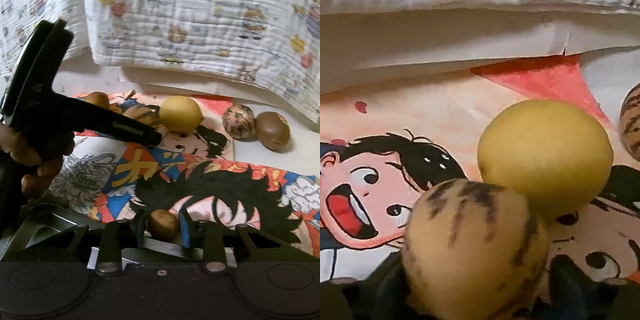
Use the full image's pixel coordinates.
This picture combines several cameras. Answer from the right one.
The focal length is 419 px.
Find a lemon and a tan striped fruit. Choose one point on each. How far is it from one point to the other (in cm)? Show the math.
Lemon: at (544, 155), depth ≈ 17.1 cm
Tan striped fruit: at (475, 251), depth ≈ 12.4 cm
Gap in the image plane ≈ 4.1 cm
Depth gap = 17.1 − 12.4 = 4.7 cm
Distance = √(gap in the image plane² + depth gap²) = √(4.1² + 4.7²) = 6.2 cm
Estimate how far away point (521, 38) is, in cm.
23.7
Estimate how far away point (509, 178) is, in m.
0.173
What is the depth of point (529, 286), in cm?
13.2
